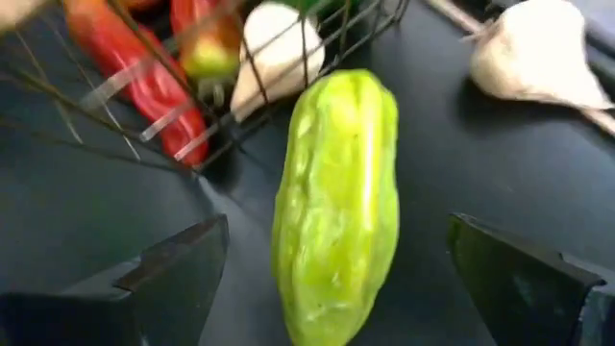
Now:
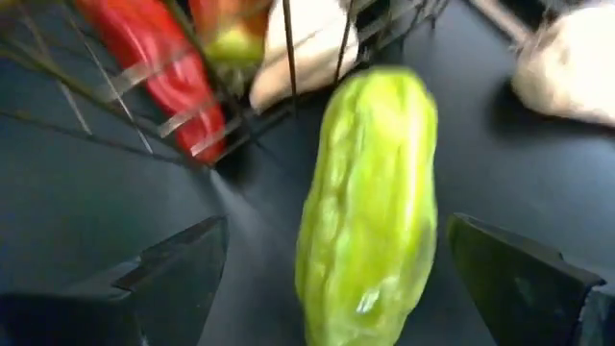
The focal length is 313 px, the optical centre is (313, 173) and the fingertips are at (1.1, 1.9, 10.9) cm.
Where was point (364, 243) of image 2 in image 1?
[326, 225]
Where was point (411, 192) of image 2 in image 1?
[368, 176]
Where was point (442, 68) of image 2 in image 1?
[410, 67]
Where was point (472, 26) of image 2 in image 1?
[433, 25]
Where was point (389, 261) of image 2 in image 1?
[351, 240]
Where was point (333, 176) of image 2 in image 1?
[298, 167]
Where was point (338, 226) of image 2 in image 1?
[303, 211]
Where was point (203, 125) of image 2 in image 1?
[184, 130]
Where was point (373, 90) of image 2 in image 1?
[330, 88]
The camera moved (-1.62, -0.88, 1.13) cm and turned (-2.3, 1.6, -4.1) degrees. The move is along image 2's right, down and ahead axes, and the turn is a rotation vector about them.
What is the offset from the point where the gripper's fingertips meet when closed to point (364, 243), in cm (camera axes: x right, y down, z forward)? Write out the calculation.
In image 1: (326, 225)
Lens distortion: small
With the camera's turn undone = (326, 225) rotated by (2.3, -1.6, 4.1) degrees = (314, 213)
Shift in x = 314 - 364 = -50 px
Pixels from centre = 314 - 313 = 1 px
Depth = (focal length * move right - pixels from centre * move ahead) / shift = (313 * (-1.62) - 1 * 1.13) / (-50) = (-507.06 - 1.13) / (-50) = -508.19 / (-50) = 10.2 cm
Right of the camera = (x - centre x) * depth / focal length = (364 - 313) * 10.2 / 313 = 1.7 cm
Down from the camera = (y - centre y) * depth / focal length = (243 - 173) * 10.2 / 313 = 2.3 cm
Offset = (right, down, depth) - fingertips = (1.7, 2.3, 10.2) - (1.1, 1.9, 10.9) = (0.6, 0.4, -0.7) cm
Between the fingers? yes
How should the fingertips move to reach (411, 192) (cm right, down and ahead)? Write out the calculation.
In image 1: (368, 176)
Lens distortion: small
With the camera's turn undone = (368, 176) rotated by (2.3, -1.6, 4.1) degrees = (359, 167)
Shift in x = 359 - 411 = -52 px
Pixels from centre = 359 - 313 = 46 px
Depth = (focal length * move right - pixels from centre * move ahead) / shift = (313 * (-1.62) - 46 * 1.13) / (-52) = (-507.06 - 51.98) / (-52) = -559.04 / (-52) = 10.8 cm
Right of the camera = (x - centre x) * depth / focal length = (411 - 313) * 10.8 / 313 = 3.4 cm
Down from the camera = (y - centre y) * depth / focal length = (192 - 173) * 10.8 / 313 = 0.7 cm
Offset = (right, down, depth) - fingertips = (3.4, 0.7, 10.8) - (1.1, 1.9, 10.9) = (2.3, -1.2, -0.1) cm
Between the fingers? maybe
